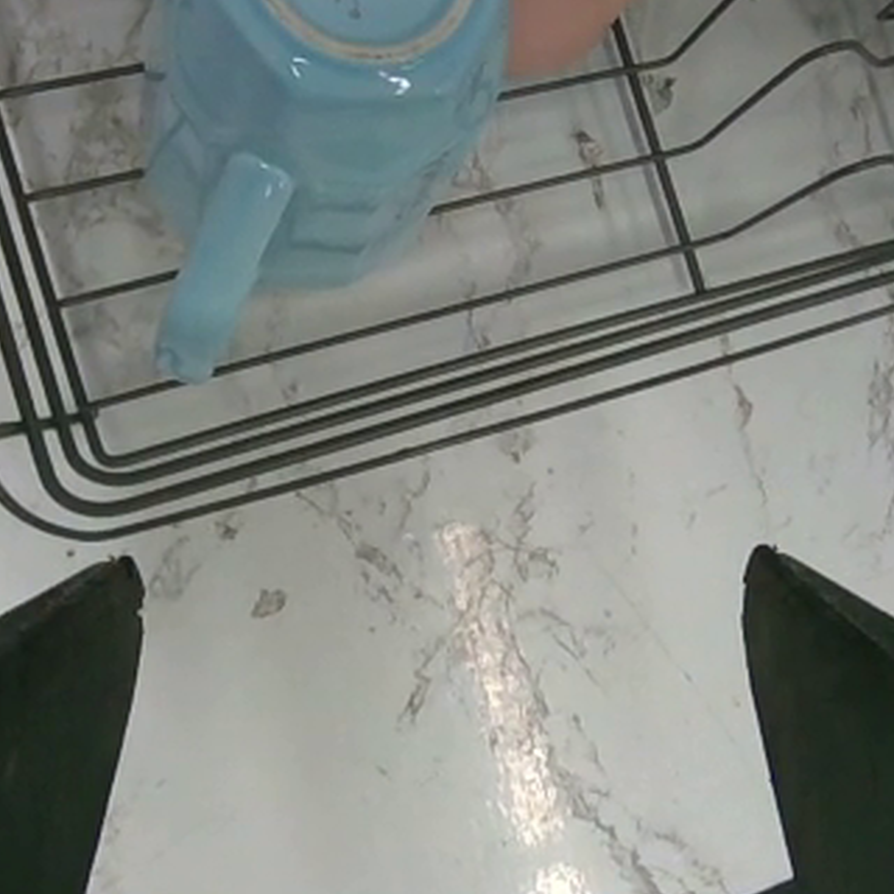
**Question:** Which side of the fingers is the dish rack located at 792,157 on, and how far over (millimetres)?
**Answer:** Close to 123 millimetres to the right.

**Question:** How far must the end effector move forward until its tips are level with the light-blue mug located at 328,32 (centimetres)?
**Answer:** Approx. 11.2 centimetres.

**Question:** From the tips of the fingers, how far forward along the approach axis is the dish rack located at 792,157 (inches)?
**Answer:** 9.7 inches more.

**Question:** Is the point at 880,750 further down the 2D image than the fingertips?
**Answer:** Yes.

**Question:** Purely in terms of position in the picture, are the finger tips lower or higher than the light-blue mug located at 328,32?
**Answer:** The finger tips are lower in the picture.

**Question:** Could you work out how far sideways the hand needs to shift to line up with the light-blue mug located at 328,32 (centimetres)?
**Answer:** For the light-blue mug located at 328,32: 2.2 centimetres to the left.

